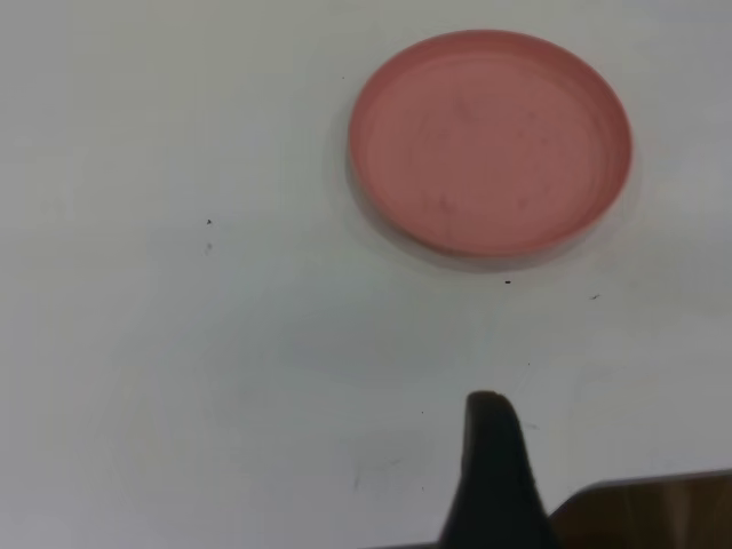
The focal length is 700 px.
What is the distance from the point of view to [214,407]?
0.435m

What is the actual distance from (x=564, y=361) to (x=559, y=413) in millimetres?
34

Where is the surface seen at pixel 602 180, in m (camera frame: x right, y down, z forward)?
(0.161, -0.073, 0.497)

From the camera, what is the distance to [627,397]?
1.426 feet

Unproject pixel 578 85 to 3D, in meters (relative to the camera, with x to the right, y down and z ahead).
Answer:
(0.155, -0.150, 0.535)

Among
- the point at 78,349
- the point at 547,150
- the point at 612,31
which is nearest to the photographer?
the point at 78,349

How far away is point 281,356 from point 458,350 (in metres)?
0.113

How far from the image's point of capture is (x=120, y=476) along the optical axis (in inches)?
16.42

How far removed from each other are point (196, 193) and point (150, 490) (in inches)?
8.16

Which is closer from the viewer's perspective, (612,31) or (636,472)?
(636,472)

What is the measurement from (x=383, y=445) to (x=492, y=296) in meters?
0.123

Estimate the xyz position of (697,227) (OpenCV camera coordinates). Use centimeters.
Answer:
(22.3, -3.9, 48.8)

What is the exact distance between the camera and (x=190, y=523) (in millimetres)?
405

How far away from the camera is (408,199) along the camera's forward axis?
0.498m

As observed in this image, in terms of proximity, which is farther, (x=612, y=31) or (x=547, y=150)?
(x=612, y=31)

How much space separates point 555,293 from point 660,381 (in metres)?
0.084

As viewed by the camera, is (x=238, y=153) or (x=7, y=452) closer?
(x=7, y=452)

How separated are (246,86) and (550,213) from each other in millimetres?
253

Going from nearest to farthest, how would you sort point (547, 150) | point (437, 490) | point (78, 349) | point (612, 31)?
point (437, 490) < point (78, 349) < point (547, 150) < point (612, 31)

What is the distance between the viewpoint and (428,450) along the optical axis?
0.421m

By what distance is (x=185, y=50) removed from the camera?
567 millimetres

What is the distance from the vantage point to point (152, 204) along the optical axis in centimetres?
50.2

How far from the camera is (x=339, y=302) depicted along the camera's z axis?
1.529 ft
